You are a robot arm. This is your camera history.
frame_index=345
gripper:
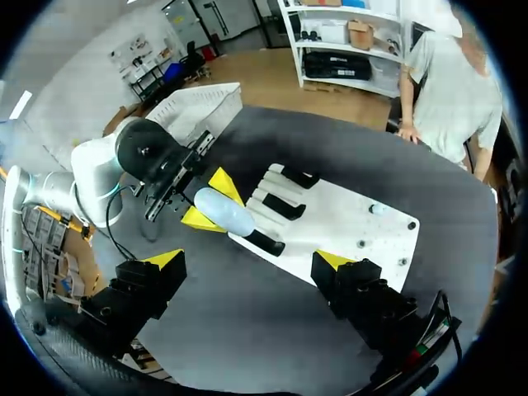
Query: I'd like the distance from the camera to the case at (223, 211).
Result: about 13.4 centimeters
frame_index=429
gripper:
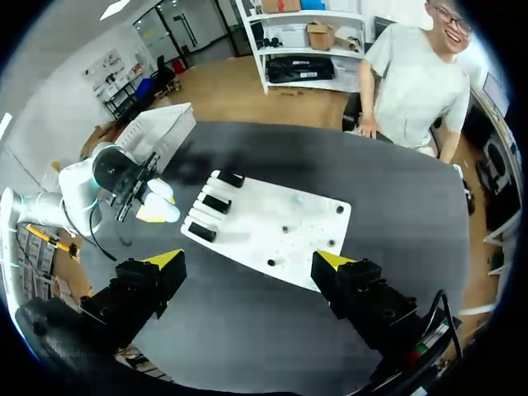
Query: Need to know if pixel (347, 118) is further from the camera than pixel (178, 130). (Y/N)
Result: Y
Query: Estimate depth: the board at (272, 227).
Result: about 29.6 centimeters
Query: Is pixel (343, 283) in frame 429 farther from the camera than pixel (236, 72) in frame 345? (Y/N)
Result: N
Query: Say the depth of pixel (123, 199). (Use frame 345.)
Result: about 44.3 centimeters
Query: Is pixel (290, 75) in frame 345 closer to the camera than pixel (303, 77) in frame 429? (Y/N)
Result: N
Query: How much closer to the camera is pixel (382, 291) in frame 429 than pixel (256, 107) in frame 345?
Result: 39.9 centimeters
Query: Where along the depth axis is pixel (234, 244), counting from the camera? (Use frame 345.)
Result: about 28.0 centimeters
